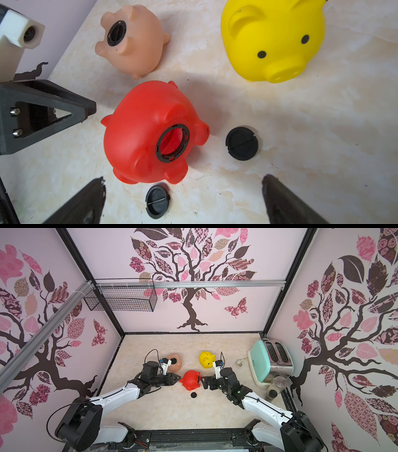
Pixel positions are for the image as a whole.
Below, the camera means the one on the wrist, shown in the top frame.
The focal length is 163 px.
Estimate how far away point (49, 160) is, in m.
0.373
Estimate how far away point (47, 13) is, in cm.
58.1
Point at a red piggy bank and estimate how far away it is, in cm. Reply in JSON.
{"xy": [142, 128], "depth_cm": 15.5}
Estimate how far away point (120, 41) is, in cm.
26.3
